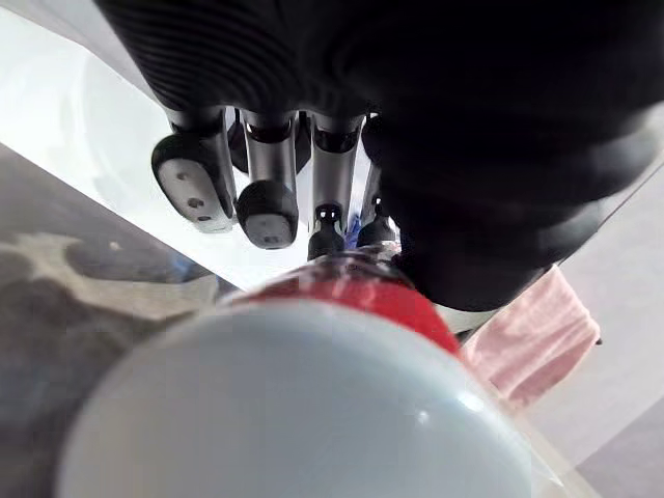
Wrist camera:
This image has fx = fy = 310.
For this image, determine the depth of point 406,208. Answer: approximately 6.8 cm
Depth ordering question: the grey marbled countertop at 51,300 in front of point 206,219 relative to the camera? (Y/N) Answer: N
Which one is closer to the lens, the toothpaste tube at 311,416 or the pink towel at 533,337, in this image? Answer: the toothpaste tube
Check which of point 315,139 and point 349,109 is farther from the camera. Answer: point 315,139
Work out how far point 317,192 is from the camera's viewpoint. Answer: approximately 13.4 cm
Along the viewing direction, how far away is point 397,339? Answer: approximately 6.1 cm
How far away from the viewer does point 210,98 sit? Answer: approximately 7.0 cm
